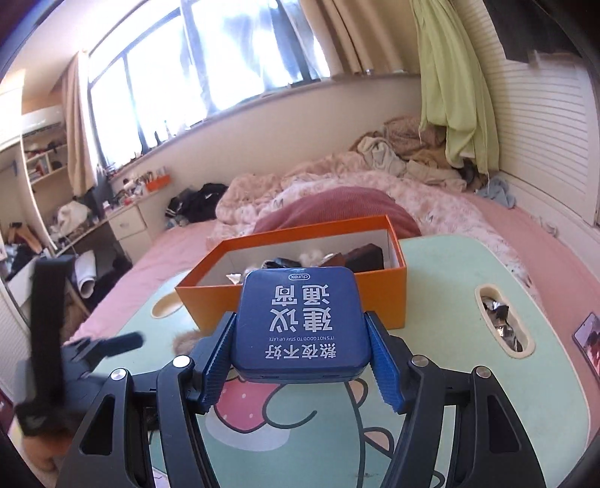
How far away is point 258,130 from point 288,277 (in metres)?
1.372

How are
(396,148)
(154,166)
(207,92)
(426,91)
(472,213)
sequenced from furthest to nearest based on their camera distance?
(154,166)
(207,92)
(396,148)
(426,91)
(472,213)

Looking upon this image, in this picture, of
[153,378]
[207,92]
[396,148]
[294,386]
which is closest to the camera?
[153,378]

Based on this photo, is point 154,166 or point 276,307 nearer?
point 276,307

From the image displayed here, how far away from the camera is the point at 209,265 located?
30.7 centimetres

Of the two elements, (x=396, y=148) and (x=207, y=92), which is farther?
(x=207, y=92)

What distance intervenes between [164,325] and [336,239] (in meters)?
0.282

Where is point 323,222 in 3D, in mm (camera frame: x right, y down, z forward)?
(41, -58, 399)

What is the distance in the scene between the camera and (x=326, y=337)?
0.097 metres

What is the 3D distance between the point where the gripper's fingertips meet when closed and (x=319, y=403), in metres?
0.085

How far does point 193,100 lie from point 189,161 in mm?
458

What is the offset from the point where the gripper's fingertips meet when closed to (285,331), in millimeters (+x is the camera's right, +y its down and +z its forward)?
(-7, -2, -30)

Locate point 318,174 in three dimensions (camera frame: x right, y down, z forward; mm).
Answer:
(94, -400, 1091)

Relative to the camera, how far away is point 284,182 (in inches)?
44.24

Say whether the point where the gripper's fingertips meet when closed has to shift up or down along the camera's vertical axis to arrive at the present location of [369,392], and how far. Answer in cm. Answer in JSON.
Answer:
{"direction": "down", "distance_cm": 7.0}

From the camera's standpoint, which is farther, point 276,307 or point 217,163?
point 217,163

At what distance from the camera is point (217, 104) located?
4.051ft

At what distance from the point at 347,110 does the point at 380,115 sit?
190 millimetres

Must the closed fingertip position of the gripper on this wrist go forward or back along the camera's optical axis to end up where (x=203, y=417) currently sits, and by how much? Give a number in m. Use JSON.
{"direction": "forward", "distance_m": 0.025}

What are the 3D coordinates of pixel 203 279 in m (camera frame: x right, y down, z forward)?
(-0.130, 0.032, 0.294)

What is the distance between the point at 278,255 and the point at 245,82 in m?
1.440

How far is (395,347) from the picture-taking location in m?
0.080

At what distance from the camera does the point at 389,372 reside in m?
0.071

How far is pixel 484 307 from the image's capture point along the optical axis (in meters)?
0.184

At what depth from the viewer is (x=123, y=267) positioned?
4.310 ft

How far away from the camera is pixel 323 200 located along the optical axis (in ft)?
1.455

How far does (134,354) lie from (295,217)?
36.3 centimetres
